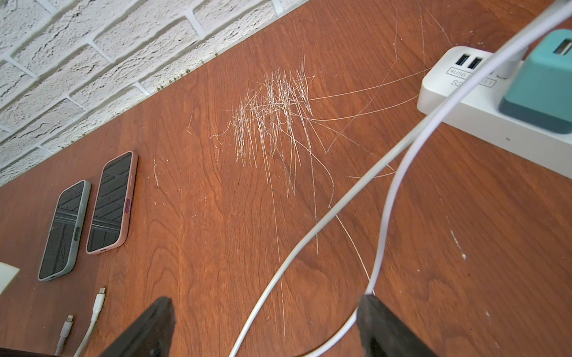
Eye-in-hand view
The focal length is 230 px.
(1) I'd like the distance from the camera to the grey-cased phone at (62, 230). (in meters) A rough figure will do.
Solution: about 0.36 m
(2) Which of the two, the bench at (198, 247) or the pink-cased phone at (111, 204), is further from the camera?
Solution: the pink-cased phone
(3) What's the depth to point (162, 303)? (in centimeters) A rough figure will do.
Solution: about 9 cm
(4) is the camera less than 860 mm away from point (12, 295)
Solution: yes
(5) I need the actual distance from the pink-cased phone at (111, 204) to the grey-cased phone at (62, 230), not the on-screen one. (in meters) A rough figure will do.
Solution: about 0.11 m
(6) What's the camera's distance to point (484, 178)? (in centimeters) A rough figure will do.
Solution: about 20 cm
